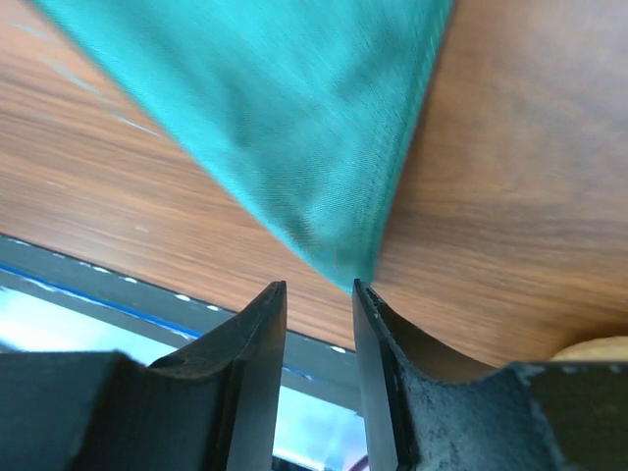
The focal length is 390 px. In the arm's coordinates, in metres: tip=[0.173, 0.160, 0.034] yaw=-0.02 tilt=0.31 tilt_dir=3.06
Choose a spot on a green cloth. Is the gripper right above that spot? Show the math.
Green cloth: at (292, 97)
Spot straight below the gripper: (326, 266)
Error right in the picture: about -0.011 m
Error up in the picture: about 0.070 m
Picture right, in the arm's axes = (cos(yaw), sin(yaw)) = (cos(-0.02), sin(-0.02)) = (1.000, -0.020)
Picture up, in the arm's axes = (-sin(yaw), cos(yaw)) = (0.020, 1.000)
Move = error right * picture right + error up * picture up = -0.011 * (1.000, -0.020) + 0.070 * (0.020, 1.000) = (-0.010, 0.070) m
New position = tip + move = (0.173, 0.160) + (-0.010, 0.070) = (0.163, 0.230) m
Distance to move = sqrt((-0.010)^2 + 0.070^2) = 0.071 m
Lined up (within 0.02 m)? 0.071 >= 0.02, so no
